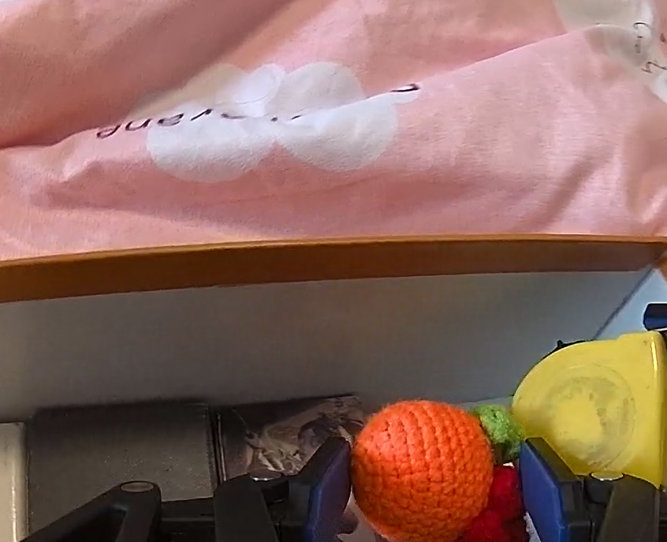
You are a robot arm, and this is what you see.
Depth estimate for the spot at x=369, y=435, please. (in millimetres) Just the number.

146

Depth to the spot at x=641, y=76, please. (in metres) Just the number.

0.406

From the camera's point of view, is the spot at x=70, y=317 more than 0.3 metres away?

no

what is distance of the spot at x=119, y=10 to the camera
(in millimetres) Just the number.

282

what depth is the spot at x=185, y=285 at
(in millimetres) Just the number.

158

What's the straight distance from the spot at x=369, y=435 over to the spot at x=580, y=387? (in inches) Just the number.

2.6

